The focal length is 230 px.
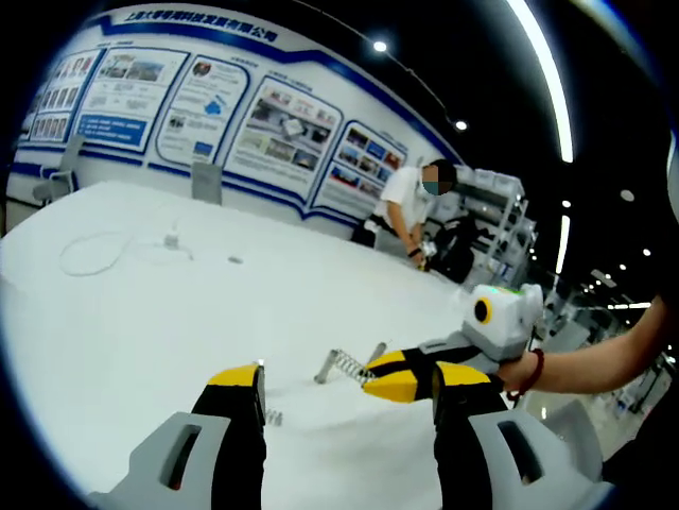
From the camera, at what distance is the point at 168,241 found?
0.38 m

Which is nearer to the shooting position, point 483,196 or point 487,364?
point 487,364

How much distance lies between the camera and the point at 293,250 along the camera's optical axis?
780mm

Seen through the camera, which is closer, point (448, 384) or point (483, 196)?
point (448, 384)

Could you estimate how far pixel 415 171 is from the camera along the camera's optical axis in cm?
150.5

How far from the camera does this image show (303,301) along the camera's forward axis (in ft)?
1.56

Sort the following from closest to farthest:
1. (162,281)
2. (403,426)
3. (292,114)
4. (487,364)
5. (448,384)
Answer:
(448,384)
(487,364)
(403,426)
(162,281)
(292,114)

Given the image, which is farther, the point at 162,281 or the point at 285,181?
the point at 285,181

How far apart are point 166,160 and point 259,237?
1712 millimetres

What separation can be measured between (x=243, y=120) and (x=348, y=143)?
1.16 m

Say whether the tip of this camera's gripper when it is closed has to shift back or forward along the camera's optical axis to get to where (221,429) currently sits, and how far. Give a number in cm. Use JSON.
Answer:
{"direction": "back", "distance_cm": 6.1}

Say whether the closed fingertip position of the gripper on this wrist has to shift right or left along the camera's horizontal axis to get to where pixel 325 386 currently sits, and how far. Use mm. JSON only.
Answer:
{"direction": "left", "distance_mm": 31}

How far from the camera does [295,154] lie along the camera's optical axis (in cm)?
204.4

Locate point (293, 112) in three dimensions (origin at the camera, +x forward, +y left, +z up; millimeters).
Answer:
(1821, 510, 1456)

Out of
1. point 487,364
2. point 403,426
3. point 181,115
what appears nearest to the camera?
point 487,364

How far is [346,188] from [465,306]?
1889 millimetres

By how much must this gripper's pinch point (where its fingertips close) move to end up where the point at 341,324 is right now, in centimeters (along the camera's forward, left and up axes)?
(33.6, 1.2, -7.3)

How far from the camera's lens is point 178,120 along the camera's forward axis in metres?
1.30

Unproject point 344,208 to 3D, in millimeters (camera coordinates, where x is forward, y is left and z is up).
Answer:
(2602, 12, 610)

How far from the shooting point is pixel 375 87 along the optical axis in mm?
2056

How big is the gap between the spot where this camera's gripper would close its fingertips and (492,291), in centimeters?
16.2

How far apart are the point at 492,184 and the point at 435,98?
1396 mm

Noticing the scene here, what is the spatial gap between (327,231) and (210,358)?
2453 millimetres

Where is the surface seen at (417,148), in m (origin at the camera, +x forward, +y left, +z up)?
(2.727, -0.998, 1.554)

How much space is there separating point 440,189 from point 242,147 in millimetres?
1764

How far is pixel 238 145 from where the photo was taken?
1724mm

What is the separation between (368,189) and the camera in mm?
2655
